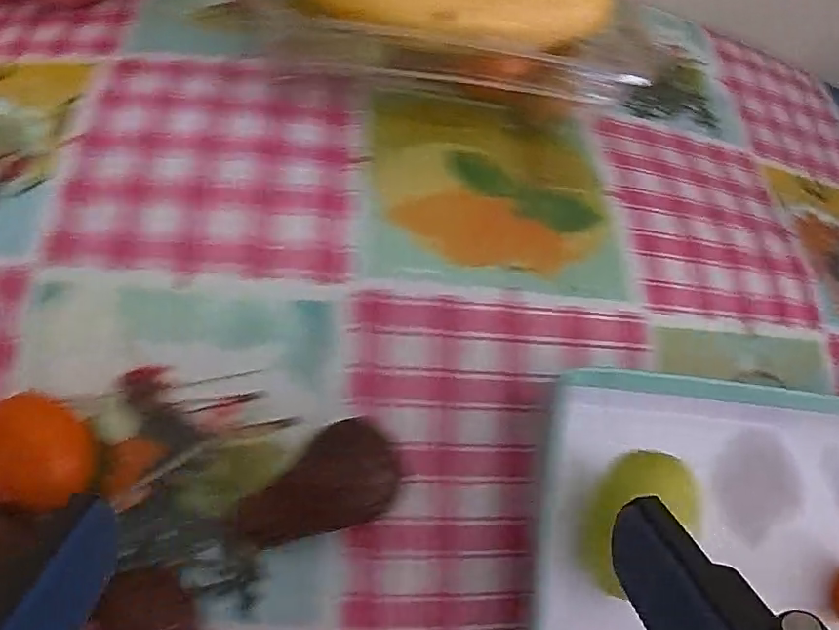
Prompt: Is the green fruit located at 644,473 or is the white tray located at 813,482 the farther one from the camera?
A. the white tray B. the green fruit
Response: A. the white tray

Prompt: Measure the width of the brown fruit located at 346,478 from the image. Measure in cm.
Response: 2.5 centimeters

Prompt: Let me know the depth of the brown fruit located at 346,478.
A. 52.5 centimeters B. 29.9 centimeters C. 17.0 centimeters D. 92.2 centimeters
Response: C. 17.0 centimeters

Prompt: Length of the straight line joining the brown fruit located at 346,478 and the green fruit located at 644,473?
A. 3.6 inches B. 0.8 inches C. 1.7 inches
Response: A. 3.6 inches

